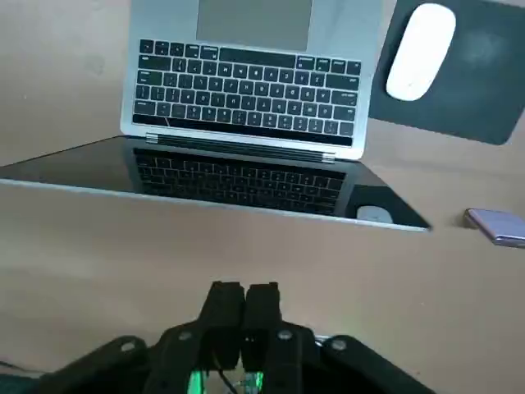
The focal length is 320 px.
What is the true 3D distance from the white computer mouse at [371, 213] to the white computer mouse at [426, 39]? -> Roughly 295 millimetres.
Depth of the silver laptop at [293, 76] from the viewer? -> Depth: 384 millimetres.
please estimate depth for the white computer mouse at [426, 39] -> I'd estimate 387 millimetres.
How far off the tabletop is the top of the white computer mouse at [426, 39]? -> It reaches 26 millimetres.
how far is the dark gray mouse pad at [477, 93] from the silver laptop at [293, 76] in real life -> They're about 258 millimetres apart.
